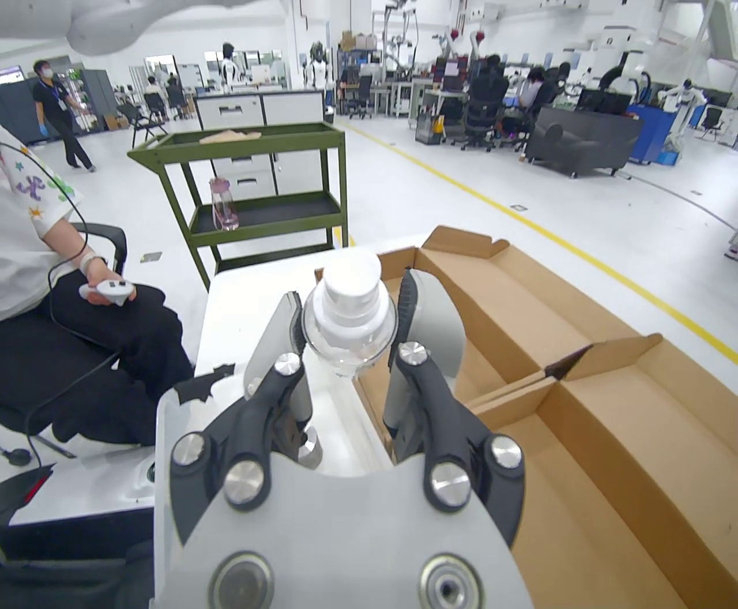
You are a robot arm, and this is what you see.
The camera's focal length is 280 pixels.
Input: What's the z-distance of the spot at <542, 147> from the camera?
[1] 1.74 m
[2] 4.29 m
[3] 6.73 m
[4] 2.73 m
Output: [4]
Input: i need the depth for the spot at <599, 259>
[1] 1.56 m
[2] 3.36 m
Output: [1]
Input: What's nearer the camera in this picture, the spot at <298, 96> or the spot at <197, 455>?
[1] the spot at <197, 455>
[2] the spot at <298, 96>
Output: [1]
